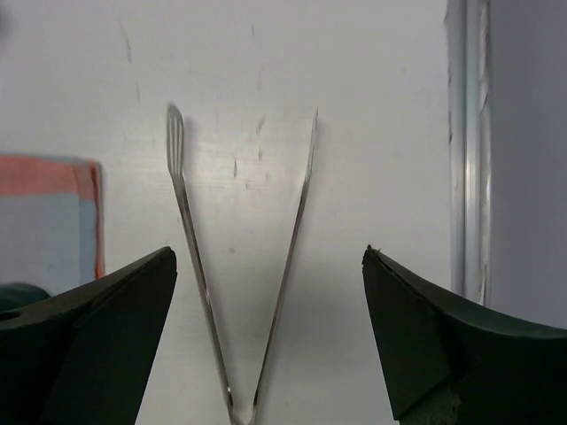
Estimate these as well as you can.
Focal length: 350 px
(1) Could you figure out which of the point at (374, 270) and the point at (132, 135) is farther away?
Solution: the point at (132, 135)
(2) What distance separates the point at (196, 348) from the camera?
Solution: 28.7 centimetres
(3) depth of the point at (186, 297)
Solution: 28.6 centimetres
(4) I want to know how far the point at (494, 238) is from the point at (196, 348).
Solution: 27.9 centimetres
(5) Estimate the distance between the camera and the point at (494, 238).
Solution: 31.0 centimetres
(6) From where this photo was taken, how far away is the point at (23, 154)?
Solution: 27.8 centimetres
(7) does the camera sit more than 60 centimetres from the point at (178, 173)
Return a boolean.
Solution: false
